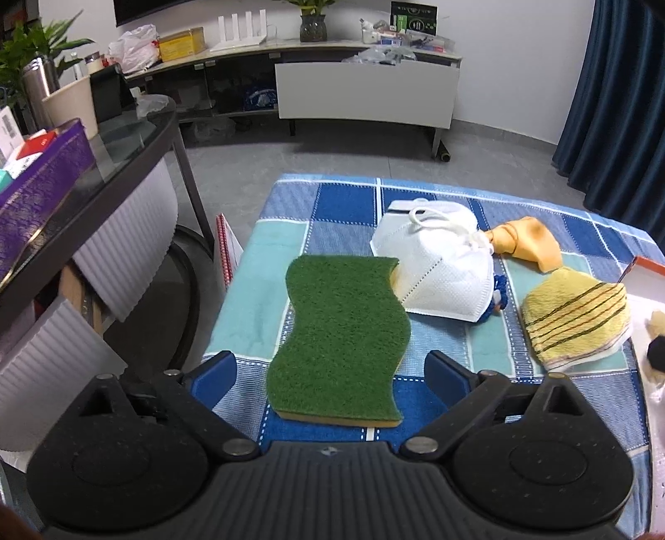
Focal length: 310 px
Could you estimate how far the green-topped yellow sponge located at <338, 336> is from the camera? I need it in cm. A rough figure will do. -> Approx. 16 centimeters
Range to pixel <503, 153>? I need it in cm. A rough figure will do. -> Approx. 120 centimeters
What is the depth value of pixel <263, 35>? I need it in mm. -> Approx. 963 millimeters
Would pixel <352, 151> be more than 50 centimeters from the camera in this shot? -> Yes
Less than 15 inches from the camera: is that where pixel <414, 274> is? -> Yes
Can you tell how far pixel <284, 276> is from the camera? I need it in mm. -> Approx. 222 millimeters
